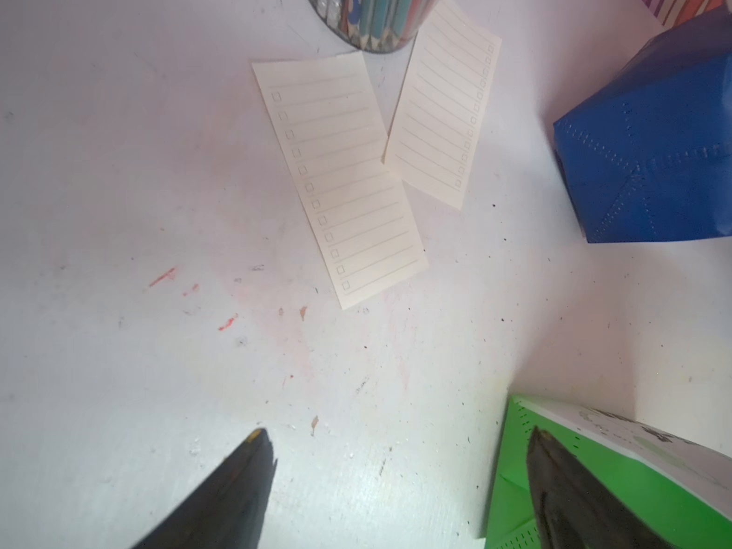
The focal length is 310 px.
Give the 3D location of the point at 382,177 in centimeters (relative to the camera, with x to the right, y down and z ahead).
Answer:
(1.3, -6.1, 20.9)

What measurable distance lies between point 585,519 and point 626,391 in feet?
1.121

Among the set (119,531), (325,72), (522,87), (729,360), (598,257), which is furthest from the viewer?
(729,360)

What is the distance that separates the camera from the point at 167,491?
0.168 metres

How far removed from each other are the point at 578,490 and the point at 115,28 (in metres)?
0.248

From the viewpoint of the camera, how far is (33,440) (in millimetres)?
152

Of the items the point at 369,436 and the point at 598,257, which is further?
the point at 598,257

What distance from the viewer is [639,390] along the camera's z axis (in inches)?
12.40

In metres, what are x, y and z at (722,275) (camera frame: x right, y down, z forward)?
(0.510, 0.001, 0.394)

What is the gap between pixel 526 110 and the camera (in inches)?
10.19

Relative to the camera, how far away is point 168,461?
0.168 meters

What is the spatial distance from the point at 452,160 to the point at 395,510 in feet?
0.770

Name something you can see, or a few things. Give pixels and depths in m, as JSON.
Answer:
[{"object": "pencil cup", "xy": [373, 22], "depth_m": 0.179}]

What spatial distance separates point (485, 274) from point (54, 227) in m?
0.250

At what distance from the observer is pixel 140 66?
0.540 ft

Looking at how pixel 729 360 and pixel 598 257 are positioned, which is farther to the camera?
pixel 729 360

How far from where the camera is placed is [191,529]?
65 millimetres

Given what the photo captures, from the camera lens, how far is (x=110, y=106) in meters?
0.161
